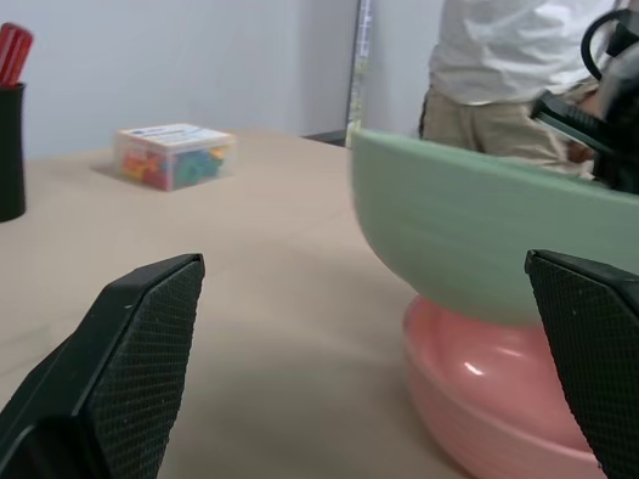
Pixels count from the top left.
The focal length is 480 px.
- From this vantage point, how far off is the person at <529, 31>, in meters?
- Maybe 0.931 m.
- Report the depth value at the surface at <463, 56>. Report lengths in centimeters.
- Looks like 98.2 cm.
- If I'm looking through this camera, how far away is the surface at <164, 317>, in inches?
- I'd say 3.1 in.
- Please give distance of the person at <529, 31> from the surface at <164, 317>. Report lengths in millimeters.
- 1049 mm
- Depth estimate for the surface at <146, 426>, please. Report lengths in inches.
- About 2.8 in.
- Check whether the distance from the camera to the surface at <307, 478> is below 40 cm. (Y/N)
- Y
